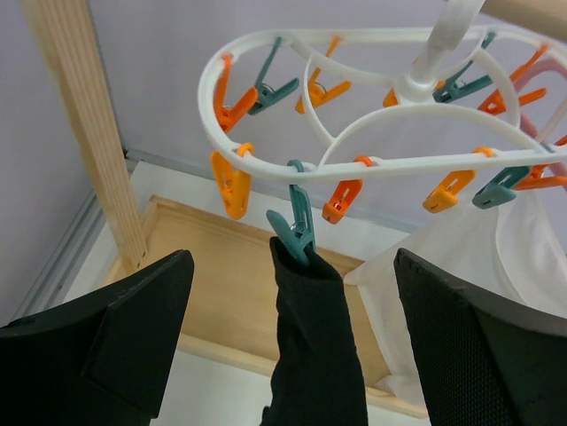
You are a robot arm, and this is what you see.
Would you say the spot at pixel <114, 25> sits under 10 in away from the camera? No.
Would you say the spot at pixel <123, 164> sits under 20 in away from the camera? Yes.
Would you say the spot at pixel <164, 295> sits under 3 in away from the camera? No.
Would you say the spot at pixel <260, 398> sits under 30 in away from the camera? Yes.
Would you say the spot at pixel <523, 181> sits under 5 in away from the camera? No.
Would you say the spot at pixel <356, 35> sits under 21 in away from the camera? Yes.
